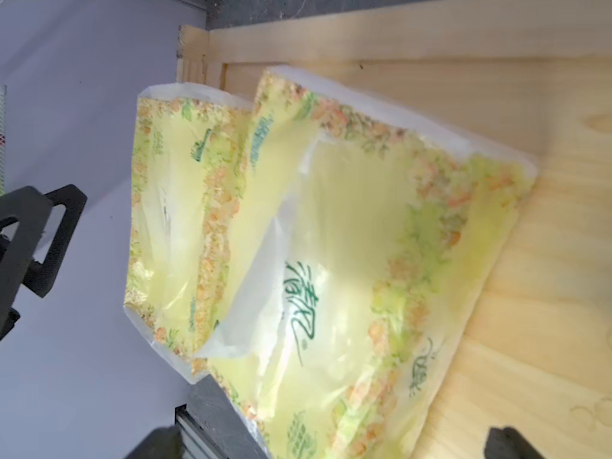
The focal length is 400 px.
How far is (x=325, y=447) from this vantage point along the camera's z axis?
128 mm

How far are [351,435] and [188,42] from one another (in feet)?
0.747

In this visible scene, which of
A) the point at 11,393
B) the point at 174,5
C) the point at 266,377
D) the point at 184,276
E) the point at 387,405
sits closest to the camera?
the point at 387,405

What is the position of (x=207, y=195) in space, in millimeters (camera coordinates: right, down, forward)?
(-42, -14, 176)

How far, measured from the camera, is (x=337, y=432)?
0.124 m

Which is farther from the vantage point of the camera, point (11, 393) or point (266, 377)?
point (11, 393)

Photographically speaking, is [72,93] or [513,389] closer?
[513,389]

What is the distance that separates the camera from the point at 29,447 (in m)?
0.644

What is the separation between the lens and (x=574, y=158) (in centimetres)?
10.9

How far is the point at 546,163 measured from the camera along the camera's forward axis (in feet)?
0.376

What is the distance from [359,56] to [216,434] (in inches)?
26.41

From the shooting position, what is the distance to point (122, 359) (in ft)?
2.365

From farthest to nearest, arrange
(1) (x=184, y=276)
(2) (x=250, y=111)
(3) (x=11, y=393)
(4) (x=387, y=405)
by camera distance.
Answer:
(3) (x=11, y=393) > (1) (x=184, y=276) > (2) (x=250, y=111) > (4) (x=387, y=405)

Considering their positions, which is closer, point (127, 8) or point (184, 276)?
point (184, 276)

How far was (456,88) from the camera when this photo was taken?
0.134 metres

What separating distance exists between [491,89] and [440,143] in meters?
0.037

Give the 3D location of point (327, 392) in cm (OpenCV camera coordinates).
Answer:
(0.7, 4.8, 12.7)

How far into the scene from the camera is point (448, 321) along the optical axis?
0.122m

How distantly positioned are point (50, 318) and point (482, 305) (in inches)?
27.00

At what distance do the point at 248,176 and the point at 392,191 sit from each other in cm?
7.0

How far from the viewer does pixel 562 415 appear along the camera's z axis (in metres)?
0.114

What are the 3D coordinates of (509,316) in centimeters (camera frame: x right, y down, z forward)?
(6.4, 2.6, 12.4)

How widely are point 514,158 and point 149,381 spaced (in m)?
0.782
